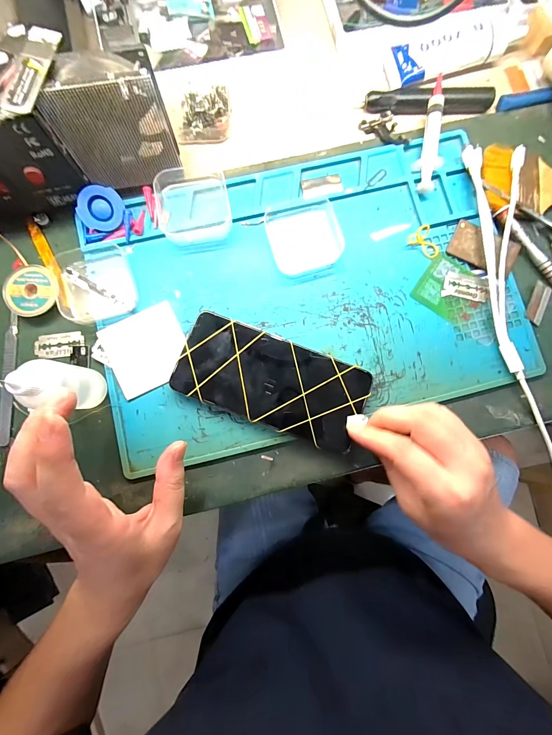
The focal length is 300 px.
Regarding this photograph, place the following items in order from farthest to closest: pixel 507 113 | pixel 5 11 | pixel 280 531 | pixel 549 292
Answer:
pixel 280 531 > pixel 507 113 > pixel 549 292 > pixel 5 11

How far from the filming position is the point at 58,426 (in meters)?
0.148

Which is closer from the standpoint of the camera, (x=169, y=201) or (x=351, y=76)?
(x=169, y=201)

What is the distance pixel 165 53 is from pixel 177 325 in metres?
0.282

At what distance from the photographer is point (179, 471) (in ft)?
0.701

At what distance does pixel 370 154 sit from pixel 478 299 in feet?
0.564

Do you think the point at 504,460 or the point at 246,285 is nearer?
the point at 246,285

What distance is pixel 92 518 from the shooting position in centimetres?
16.2

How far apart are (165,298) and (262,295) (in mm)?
87

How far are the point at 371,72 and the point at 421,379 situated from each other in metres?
0.312

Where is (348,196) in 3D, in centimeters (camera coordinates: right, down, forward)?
(6.9, -15.8, 29.5)

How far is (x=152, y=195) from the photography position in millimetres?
290

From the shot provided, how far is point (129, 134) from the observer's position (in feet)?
0.856

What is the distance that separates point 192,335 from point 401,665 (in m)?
0.308

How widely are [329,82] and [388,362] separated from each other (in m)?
0.294

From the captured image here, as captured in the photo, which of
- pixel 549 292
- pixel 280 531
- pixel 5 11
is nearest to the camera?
pixel 5 11

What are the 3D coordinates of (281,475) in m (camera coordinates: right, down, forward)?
(0.005, 0.095, 0.250)

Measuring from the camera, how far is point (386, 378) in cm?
26.4

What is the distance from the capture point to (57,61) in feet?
0.720

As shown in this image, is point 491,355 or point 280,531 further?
point 280,531

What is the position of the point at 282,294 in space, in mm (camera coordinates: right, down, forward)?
(7, -64, 282)

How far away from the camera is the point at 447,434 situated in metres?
0.203

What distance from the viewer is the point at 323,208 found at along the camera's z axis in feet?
0.949
